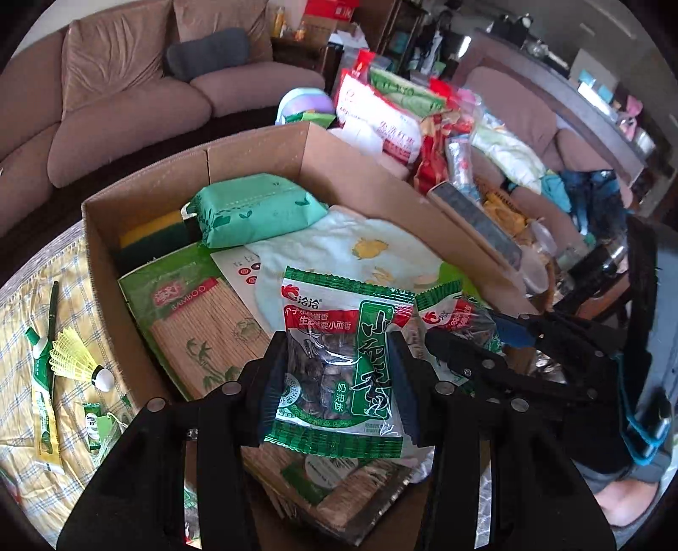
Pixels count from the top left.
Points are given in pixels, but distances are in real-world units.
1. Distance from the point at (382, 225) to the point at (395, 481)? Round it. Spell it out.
nine inches
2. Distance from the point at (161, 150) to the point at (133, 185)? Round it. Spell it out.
twenty-nine inches
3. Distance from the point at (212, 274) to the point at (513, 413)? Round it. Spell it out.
nine inches
